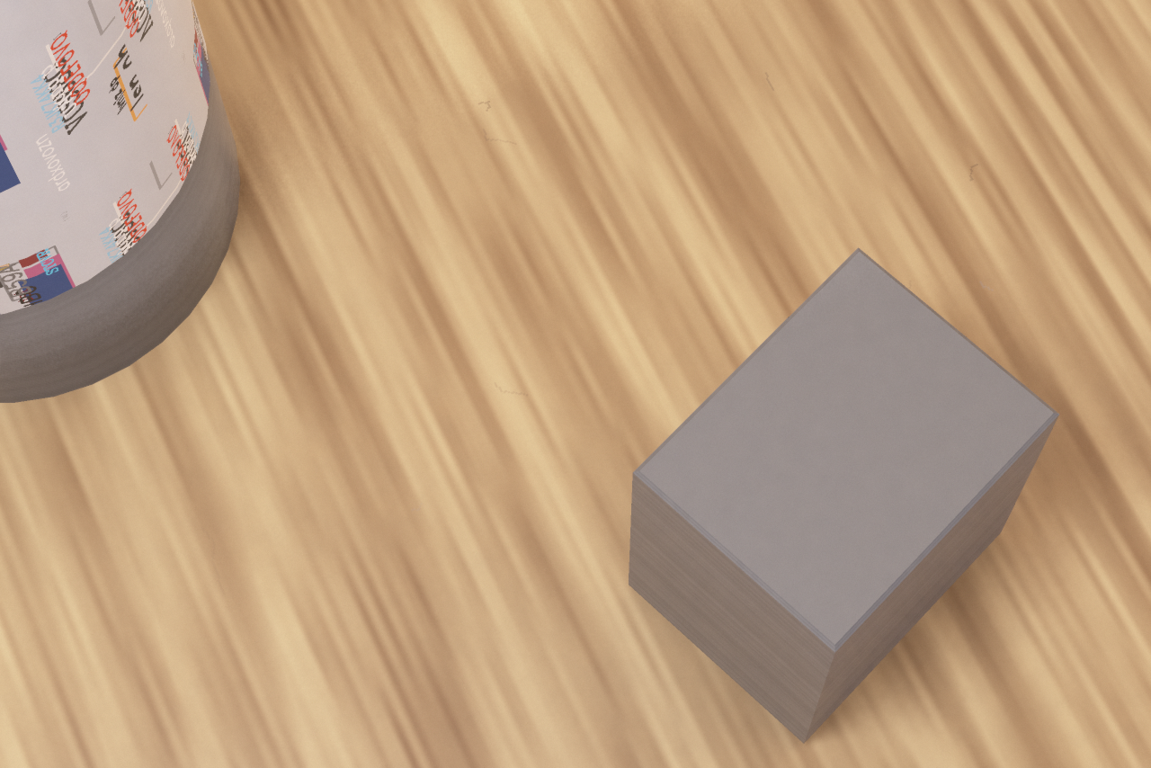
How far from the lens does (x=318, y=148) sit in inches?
18.70

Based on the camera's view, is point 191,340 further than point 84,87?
Yes

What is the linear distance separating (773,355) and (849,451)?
0.80 inches

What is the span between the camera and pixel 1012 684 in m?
0.433

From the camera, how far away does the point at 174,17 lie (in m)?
0.400

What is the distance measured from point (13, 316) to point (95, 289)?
15mm

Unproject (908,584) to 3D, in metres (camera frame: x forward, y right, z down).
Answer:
(0.386, 0.054, 0.032)

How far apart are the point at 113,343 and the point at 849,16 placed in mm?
161

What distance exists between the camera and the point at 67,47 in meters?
0.363

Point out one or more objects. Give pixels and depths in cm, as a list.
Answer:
- block (832, 492): 38.1 cm

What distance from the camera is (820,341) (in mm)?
391

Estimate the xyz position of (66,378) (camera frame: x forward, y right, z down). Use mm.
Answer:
(451, -96, -1)

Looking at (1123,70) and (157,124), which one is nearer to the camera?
(157,124)

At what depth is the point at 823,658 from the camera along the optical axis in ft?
1.246

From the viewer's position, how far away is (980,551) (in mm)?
438

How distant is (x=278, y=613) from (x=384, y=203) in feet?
0.279

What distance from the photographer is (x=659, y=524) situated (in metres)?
0.394

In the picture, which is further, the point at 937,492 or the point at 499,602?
the point at 499,602
